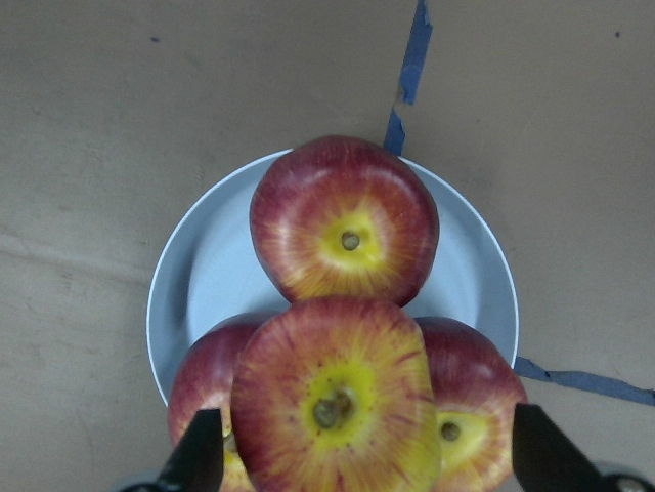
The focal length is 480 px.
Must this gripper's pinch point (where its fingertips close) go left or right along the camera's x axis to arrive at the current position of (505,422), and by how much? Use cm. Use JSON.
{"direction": "right", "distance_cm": 5.6}

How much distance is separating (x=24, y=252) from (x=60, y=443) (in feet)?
0.355

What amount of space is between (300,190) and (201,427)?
3.43 inches

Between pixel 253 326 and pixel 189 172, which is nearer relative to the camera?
pixel 253 326

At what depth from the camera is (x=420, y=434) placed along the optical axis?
124 millimetres

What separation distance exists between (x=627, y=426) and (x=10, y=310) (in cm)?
34.3

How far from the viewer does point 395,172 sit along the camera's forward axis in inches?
6.90

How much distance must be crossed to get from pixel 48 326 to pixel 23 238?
49mm

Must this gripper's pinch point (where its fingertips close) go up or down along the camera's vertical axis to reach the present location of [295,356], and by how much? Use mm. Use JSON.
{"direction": "up", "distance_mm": 28}

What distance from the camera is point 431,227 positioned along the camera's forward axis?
18.1 centimetres

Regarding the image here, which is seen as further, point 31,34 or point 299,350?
point 31,34

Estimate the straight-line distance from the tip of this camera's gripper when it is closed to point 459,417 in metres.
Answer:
0.045

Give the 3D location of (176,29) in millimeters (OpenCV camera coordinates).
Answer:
(-75, -108, 235)

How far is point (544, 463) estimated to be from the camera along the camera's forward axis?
4.83 inches

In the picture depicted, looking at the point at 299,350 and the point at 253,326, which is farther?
the point at 253,326

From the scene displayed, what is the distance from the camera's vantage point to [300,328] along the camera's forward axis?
0.131m

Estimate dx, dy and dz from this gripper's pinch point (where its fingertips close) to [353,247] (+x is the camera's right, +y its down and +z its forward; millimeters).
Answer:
(-3, -58, 16)

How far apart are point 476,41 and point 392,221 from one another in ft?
0.395

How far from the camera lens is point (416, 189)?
0.177 meters

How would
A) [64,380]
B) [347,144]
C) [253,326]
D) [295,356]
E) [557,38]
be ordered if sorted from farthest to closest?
[64,380] > [557,38] > [253,326] > [347,144] > [295,356]

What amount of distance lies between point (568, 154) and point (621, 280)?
0.073 metres

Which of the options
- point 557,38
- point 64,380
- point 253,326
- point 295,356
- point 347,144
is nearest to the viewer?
point 295,356

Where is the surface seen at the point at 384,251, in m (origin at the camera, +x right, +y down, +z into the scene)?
(0.021, 0.001, 0.178)

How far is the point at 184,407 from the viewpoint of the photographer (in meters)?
0.193

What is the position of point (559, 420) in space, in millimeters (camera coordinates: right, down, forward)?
(127, 95, 261)

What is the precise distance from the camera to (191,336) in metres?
0.252

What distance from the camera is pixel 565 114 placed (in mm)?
239
